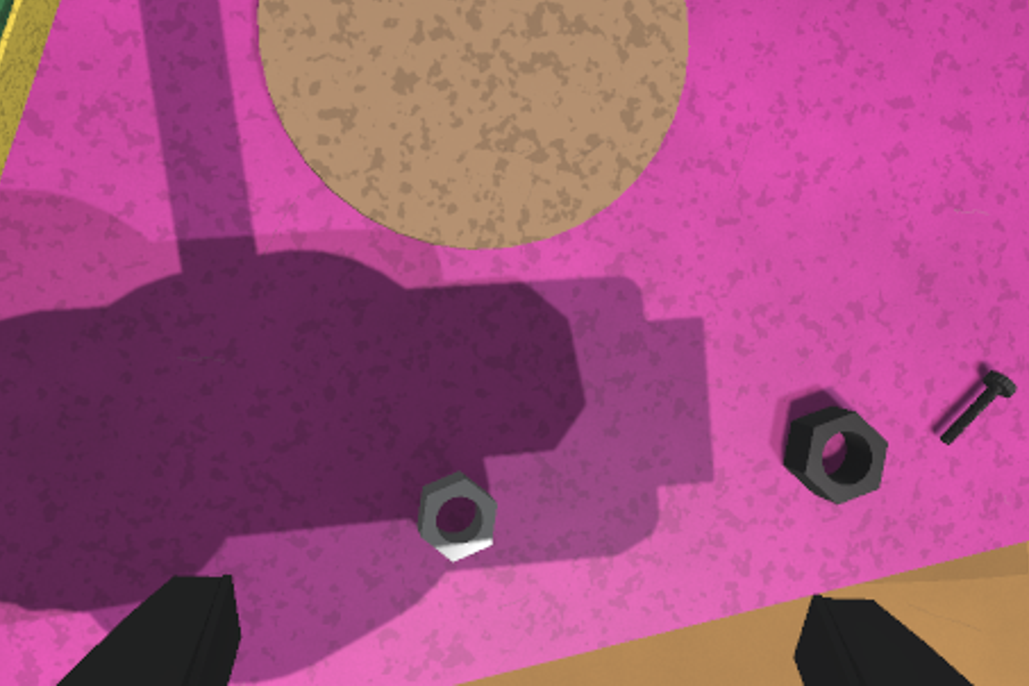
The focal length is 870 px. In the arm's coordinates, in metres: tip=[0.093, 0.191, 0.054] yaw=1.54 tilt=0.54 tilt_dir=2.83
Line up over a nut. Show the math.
Nut: pixel (469, 534)
Spot straight below the gripper: (459, 517)
Offset right in the picture ≈ 0.002 m
Offset up in the picture ≈ -0.003 m
Picture right, in the arm's axes = (cos(yaw), sin(yaw)) = (cos(1.54), sin(1.54)) = (0.031, 1.000)
Picture up, in the arm's axes = (-sin(yaw), cos(yaw)) = (-1.000, 0.031)
Move = offset right * picture right + offset up * picture up = 0.002 * (0.031, 1.000) + (-0.003) * (-1.000, 0.031) = (0.003, 0.002) m
Target = tip + move = (0.093, 0.191) + (0.003, 0.002) = (0.096, 0.193) m
Distance to move = sqrt(0.003^2 + 0.002^2) = 0.004 m
Lined up to begin with (within 0.02 m)? 0.004 < 0.02, so yes
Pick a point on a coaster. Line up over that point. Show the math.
Coaster: pixel (473, 46)
Spot straight below the gripper: (459, 517)
Offset right in the picture ≈ 0.000 m
Offset up in the picture ≈ 0.108 m
Picture right, in the arm's axes = (cos(yaw), sin(yaw)) = (cos(1.54), sin(1.54)) = (0.031, 1.000)
Picture up, in the arm's axes = (-sin(yaw), cos(yaw)) = (-1.000, 0.031)
Move = offset right * picture right + offset up * picture up = 0.000 * (0.031, 1.000) + 0.108 * (-1.000, 0.031) = (-0.108, 0.003) m
Target = tip + move = (0.093, 0.191) + (-0.108, 0.003) = (-0.015, 0.194) m
Distance to move = sqrt((-0.108)^2 + 0.003^2) = 0.108 m
Lined up to begin with (within 0.02 m)? 0.108 >= 0.02, so no
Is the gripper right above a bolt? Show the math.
Bolt: pixel (991, 391)
Spot straight below the gripper: (459, 517)
Offset right in the picture ≈ 0.132 m
Offset up in the picture ≈ 0.031 m
Picture right, in the arm's axes = (cos(yaw), sin(yaw)) = (cos(1.54), sin(1.54)) = (0.031, 1.000)
Picture up, in the arm's axes = (-sin(yaw), cos(yaw)) = (-1.000, 0.031)
Move = offset right * picture right + offset up * picture up = 0.132 * (0.031, 1.000) + 0.031 * (-1.000, 0.031) = (-0.027, 0.133) m
Target = tip + move = (0.093, 0.191) + (-0.027, 0.133) = (0.066, 0.324) m
Distance to move = sqrt((-0.027)^2 + 0.133^2) = 0.136 m
Lined up (within 0.02 m)? 0.136 >= 0.02, so no
